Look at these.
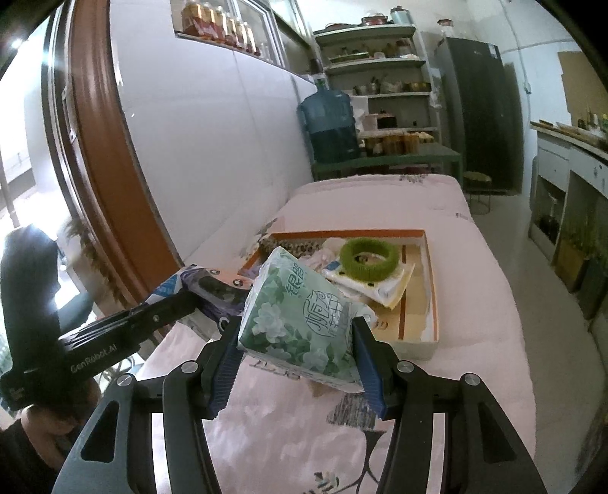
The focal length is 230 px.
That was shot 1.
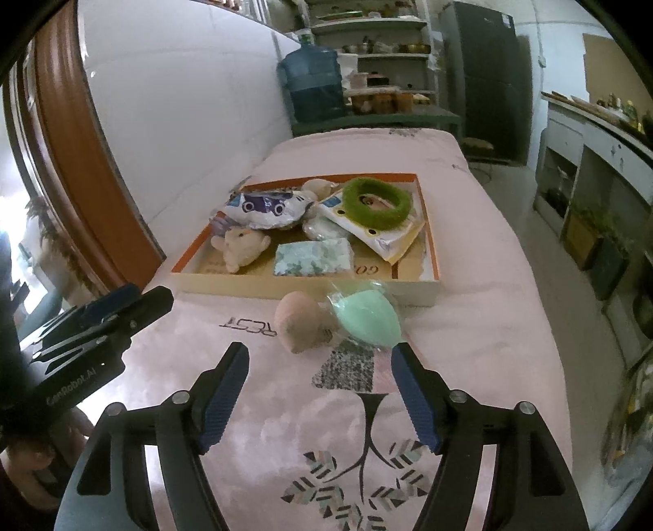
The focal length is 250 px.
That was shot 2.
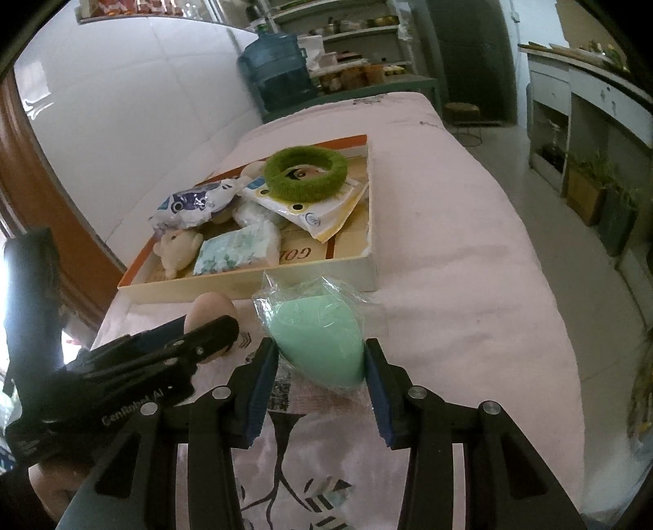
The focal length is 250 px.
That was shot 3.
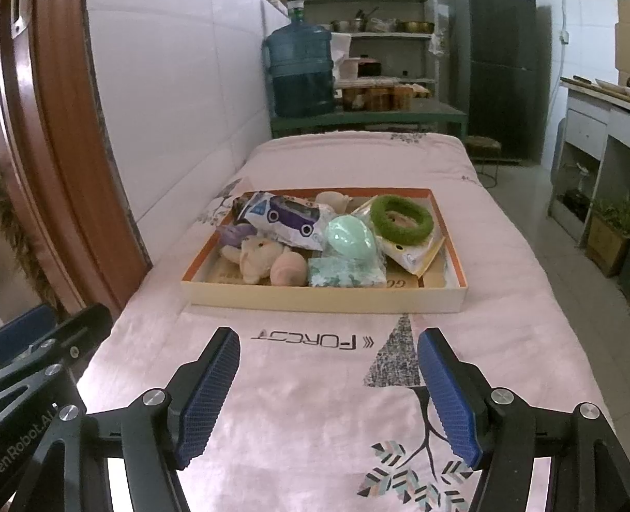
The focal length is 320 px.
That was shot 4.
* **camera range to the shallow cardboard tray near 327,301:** 31 cm
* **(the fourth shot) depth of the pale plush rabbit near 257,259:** 35 cm
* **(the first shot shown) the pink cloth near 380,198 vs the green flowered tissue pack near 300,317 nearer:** The green flowered tissue pack
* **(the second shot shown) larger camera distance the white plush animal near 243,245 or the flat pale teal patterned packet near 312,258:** The white plush animal
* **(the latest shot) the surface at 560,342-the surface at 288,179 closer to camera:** The surface at 560,342
